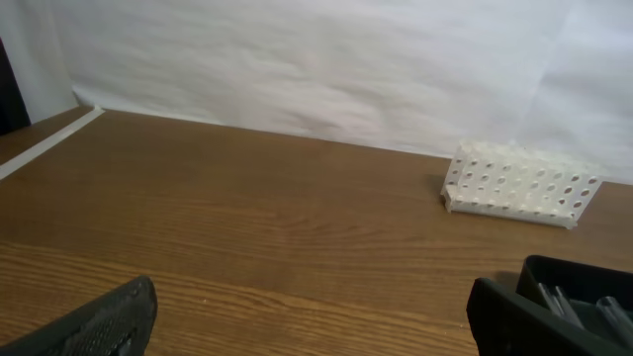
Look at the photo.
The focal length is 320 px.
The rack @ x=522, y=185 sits 43.2cm from the camera.
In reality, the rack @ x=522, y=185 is 10.0cm wide.
